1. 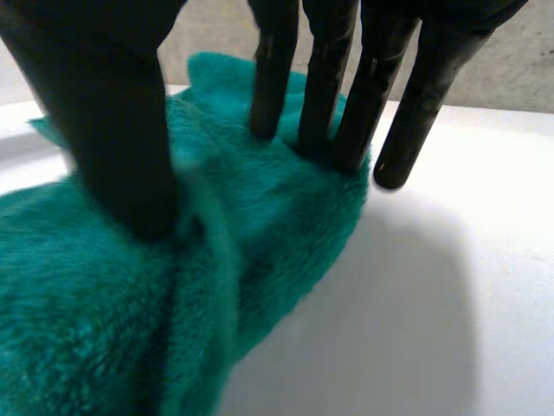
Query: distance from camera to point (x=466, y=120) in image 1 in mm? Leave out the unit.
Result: 454
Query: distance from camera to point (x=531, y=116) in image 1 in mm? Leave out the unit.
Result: 460
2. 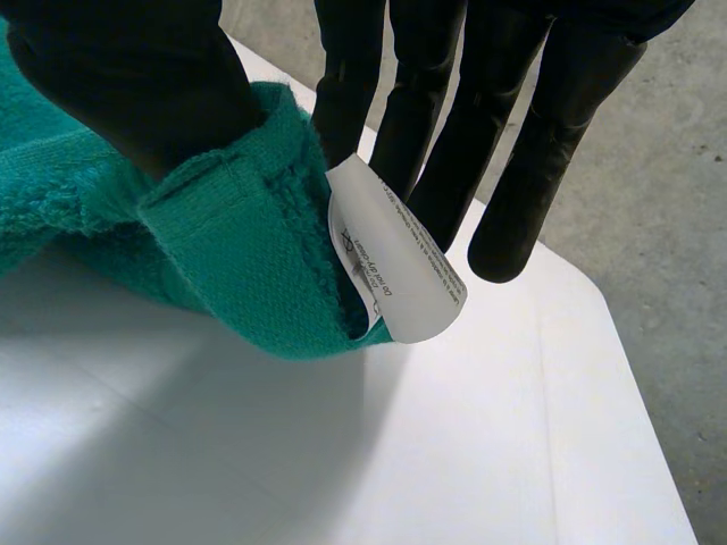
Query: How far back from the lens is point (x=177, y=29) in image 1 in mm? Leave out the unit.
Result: 717
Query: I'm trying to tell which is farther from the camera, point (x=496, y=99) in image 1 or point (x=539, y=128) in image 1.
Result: point (x=496, y=99) in image 1
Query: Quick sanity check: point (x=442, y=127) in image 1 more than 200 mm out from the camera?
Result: Yes.
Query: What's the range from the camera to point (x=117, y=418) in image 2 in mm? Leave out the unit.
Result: 167
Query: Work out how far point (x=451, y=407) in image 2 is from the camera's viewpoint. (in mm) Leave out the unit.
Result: 273
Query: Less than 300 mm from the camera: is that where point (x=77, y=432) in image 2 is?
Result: Yes.
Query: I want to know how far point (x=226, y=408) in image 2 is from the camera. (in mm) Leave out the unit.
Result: 194
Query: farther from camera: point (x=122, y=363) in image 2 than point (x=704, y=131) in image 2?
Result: No.
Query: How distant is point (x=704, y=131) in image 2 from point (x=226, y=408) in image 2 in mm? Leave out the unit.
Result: 630
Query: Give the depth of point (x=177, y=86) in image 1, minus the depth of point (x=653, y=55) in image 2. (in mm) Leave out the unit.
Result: 241
